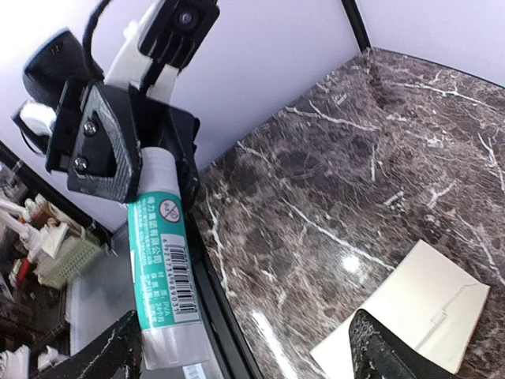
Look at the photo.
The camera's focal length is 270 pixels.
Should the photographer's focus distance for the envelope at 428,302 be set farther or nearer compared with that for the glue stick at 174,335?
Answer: farther
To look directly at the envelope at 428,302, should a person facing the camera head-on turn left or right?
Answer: left
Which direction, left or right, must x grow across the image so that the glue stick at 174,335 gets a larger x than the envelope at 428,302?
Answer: left
